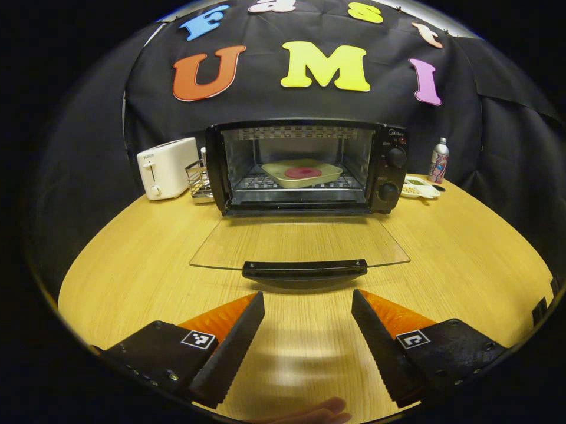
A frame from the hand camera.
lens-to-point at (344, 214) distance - 0.341 meters
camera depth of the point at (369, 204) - 0.306 meters
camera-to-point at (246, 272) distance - 0.188 meters
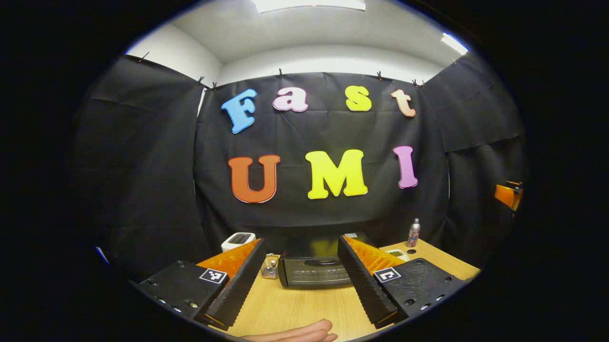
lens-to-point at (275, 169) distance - 0.816 meters
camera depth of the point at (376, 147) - 0.816 meters
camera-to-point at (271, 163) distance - 0.821 meters
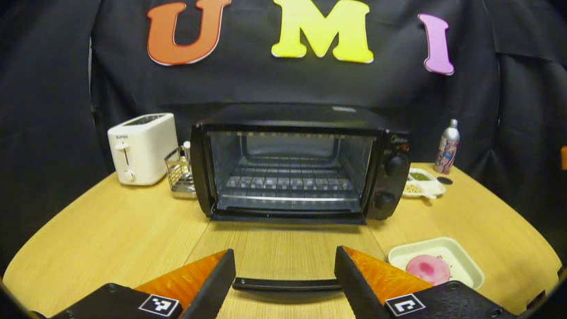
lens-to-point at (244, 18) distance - 0.562 meters
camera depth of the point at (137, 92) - 0.605 meters
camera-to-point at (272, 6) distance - 0.554 meters
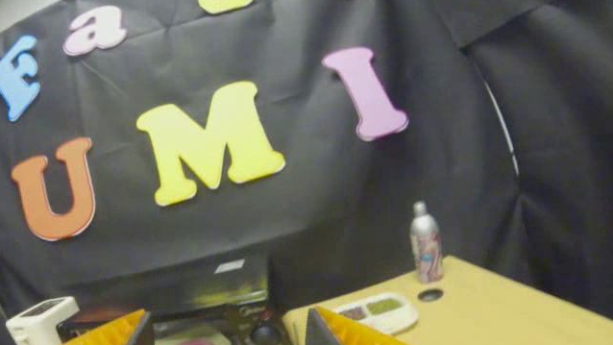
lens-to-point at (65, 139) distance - 0.707 meters
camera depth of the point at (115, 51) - 0.784 meters
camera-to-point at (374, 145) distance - 0.839 meters
